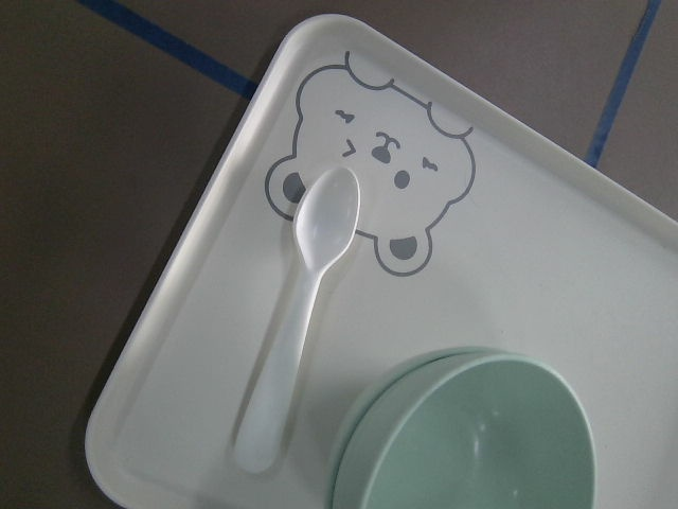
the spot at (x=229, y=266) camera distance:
0.253 m
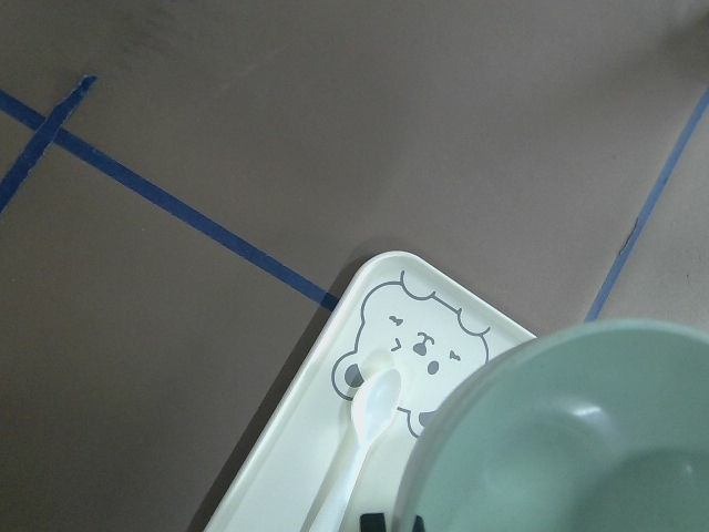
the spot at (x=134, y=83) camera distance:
0.311 m
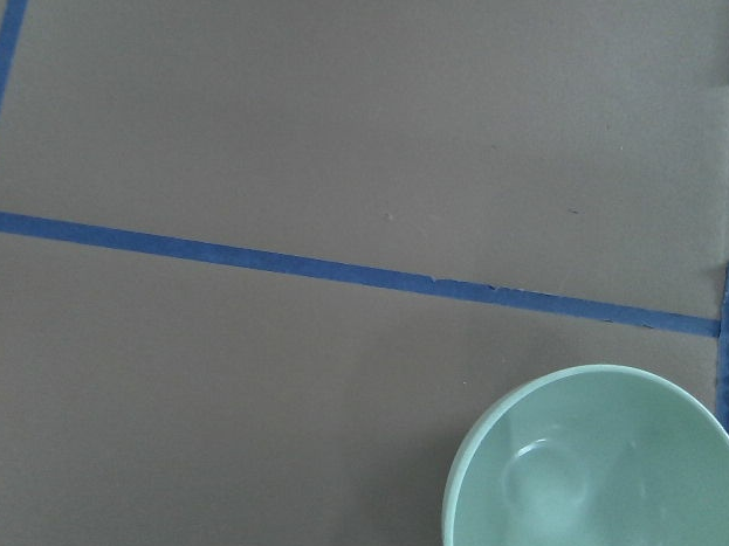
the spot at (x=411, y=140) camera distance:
0.293 m
